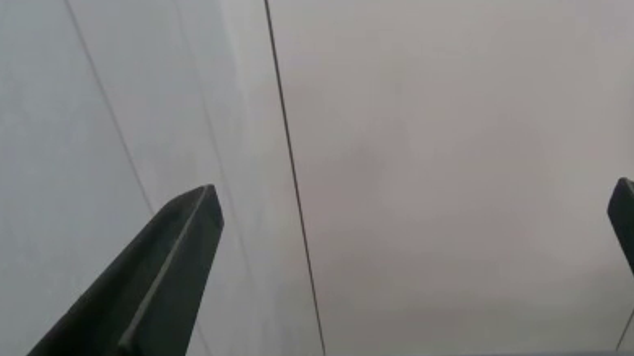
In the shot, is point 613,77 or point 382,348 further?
point 382,348

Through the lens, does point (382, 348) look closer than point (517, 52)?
No

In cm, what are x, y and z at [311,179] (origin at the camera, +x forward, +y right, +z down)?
(52.9, -0.4, 0.2)

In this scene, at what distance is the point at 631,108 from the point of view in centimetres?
45.3

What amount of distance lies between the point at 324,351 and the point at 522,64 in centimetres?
46.5

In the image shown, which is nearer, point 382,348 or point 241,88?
point 241,88

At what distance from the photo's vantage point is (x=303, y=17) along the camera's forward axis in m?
0.432

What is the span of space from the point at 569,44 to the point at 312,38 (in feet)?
0.689

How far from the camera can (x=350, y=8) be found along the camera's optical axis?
0.425 meters

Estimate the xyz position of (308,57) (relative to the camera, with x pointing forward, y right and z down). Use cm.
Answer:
(45.2, -0.6, -9.8)

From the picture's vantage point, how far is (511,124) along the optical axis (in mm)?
471

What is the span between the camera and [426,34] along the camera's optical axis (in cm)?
43.1

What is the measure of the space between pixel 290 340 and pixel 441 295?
20.1 cm

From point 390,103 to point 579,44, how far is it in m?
0.163

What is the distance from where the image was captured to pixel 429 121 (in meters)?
0.479

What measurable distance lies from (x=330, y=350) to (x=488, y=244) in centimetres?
27.8

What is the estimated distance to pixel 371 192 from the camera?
1.752 feet

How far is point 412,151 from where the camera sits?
50.0 cm

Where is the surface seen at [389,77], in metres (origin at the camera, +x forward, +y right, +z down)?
(0.456, 0.063, -0.085)

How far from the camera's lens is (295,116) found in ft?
1.597

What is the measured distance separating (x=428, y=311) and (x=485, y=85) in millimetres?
313
